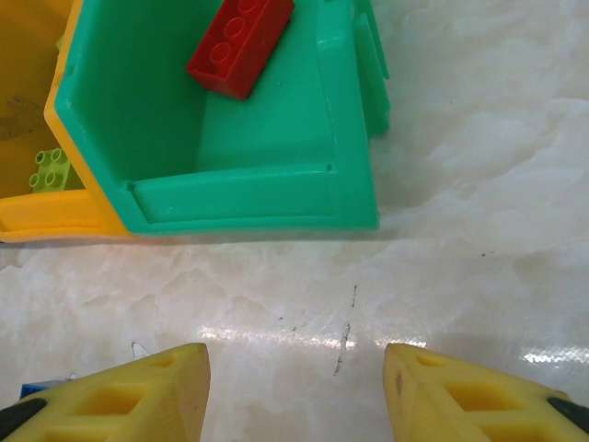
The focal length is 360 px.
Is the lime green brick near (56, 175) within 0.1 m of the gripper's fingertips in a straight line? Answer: nope
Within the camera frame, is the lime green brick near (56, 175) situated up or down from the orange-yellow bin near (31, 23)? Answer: down
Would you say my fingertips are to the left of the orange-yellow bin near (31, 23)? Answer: nope
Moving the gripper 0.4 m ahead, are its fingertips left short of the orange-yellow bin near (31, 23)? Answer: nope
